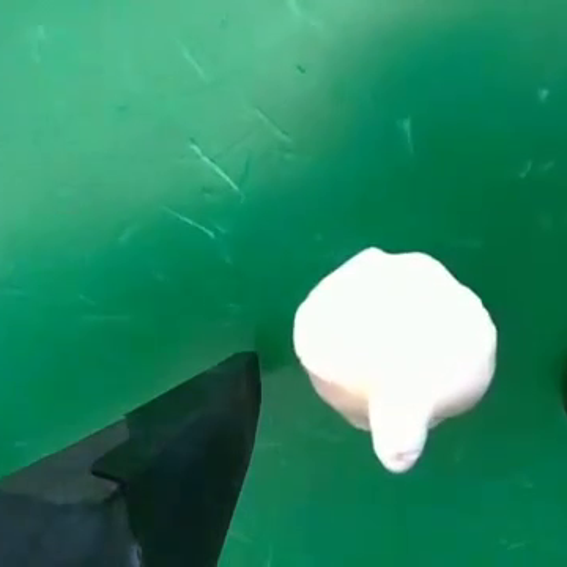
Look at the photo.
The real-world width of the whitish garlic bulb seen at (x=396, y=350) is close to 0.034 metres.
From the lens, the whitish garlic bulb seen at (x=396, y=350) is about 0.085 metres away.
